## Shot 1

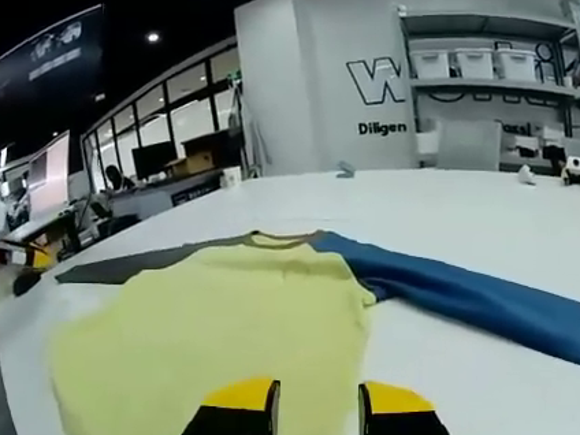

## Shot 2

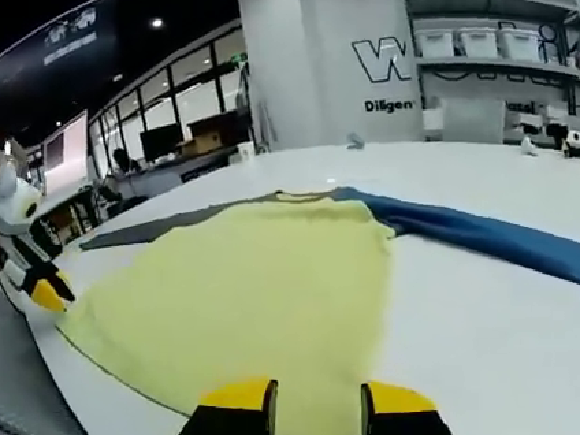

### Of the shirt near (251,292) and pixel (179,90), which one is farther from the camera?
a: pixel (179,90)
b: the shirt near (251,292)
a

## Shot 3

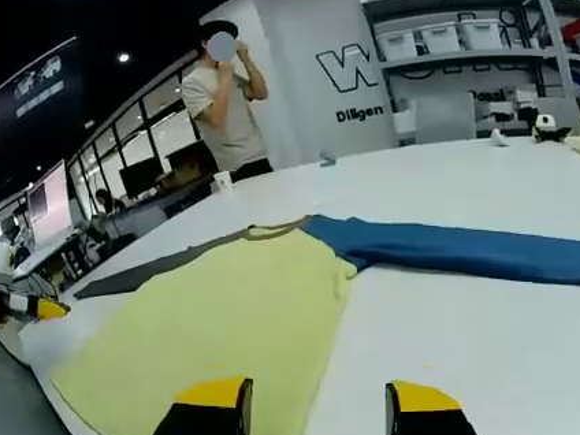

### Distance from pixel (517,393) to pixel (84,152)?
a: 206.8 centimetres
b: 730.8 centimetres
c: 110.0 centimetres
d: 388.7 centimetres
b

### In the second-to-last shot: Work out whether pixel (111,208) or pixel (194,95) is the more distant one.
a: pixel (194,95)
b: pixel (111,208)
a

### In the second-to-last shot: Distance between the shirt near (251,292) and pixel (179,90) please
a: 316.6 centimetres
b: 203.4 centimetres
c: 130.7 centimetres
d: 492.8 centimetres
d

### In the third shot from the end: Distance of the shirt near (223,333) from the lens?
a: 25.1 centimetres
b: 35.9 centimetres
a

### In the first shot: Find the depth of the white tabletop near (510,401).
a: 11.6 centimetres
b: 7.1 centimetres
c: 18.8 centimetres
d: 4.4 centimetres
a

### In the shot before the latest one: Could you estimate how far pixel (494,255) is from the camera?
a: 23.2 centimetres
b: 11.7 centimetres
a

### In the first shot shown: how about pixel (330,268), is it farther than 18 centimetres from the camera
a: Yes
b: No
a

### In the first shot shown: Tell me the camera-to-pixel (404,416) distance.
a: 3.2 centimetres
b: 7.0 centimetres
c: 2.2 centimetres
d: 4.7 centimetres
b

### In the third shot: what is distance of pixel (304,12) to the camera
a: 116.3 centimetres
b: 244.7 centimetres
b

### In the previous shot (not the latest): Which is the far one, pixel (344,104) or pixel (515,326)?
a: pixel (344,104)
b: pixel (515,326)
a

